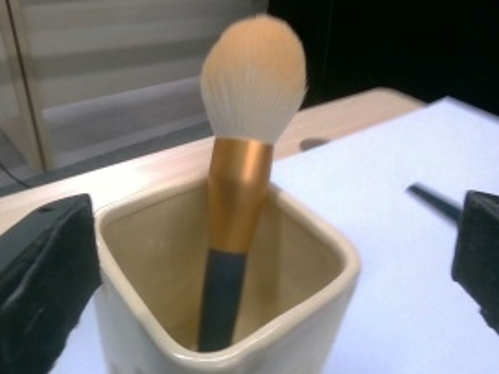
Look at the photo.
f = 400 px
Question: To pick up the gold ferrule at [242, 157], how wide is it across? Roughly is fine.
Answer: 2 cm

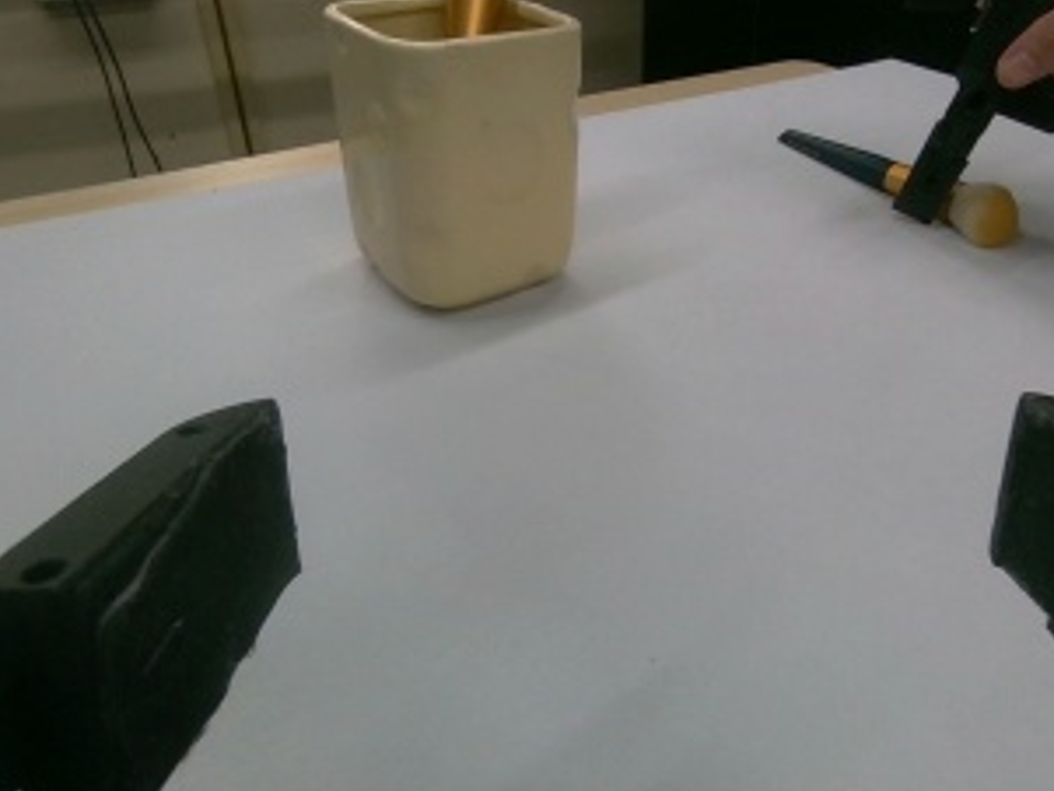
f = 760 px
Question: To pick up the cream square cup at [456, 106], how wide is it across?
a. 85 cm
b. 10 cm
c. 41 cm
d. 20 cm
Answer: b

